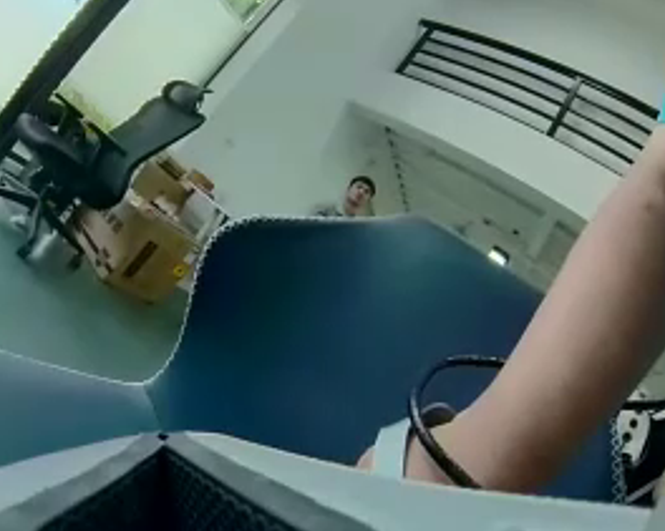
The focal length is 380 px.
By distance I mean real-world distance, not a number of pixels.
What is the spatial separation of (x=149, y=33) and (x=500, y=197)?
11.095 feet

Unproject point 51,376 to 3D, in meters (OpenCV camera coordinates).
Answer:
(-0.253, 0.112, 0.284)

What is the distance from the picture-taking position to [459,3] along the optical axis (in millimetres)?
3954

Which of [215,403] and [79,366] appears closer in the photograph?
[215,403]

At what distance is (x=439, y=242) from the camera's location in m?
0.452

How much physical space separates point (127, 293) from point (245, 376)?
1789mm

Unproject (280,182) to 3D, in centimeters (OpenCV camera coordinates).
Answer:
(-44.0, -75.5, 346.4)

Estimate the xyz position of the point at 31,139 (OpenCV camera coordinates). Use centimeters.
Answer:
(-115.8, -52.8, 114.7)

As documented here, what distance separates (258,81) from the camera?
2.708 metres

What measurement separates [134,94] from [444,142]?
2.480 metres

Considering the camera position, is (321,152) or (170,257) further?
(321,152)

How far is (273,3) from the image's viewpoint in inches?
106.65

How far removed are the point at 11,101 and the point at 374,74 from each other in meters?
3.208

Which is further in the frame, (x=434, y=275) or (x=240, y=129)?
(x=240, y=129)

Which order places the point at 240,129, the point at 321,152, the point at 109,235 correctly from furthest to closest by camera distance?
the point at 321,152
the point at 240,129
the point at 109,235

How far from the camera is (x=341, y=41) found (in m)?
3.141

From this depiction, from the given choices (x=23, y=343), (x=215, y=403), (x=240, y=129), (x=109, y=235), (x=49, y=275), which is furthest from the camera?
(x=240, y=129)

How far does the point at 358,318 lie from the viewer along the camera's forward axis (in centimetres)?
42.4

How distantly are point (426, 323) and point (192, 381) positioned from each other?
10.44 inches

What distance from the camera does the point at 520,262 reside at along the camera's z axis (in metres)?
4.497

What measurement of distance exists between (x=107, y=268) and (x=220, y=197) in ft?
4.580

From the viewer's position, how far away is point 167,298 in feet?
7.653

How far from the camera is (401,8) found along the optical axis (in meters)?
3.521
